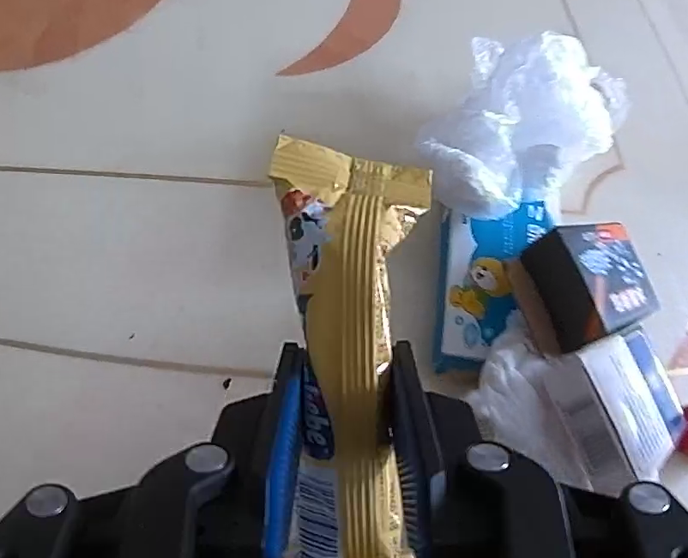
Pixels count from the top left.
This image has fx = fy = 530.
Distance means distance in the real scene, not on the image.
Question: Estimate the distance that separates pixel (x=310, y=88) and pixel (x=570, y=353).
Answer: 8.3 inches.

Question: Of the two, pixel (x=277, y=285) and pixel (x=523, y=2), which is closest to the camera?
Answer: Pixel (x=277, y=285).

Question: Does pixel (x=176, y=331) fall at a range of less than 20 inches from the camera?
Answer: Yes.

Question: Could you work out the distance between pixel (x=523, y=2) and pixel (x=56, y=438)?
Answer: 17.4 inches.

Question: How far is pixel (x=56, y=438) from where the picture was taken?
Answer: 8.3 inches.

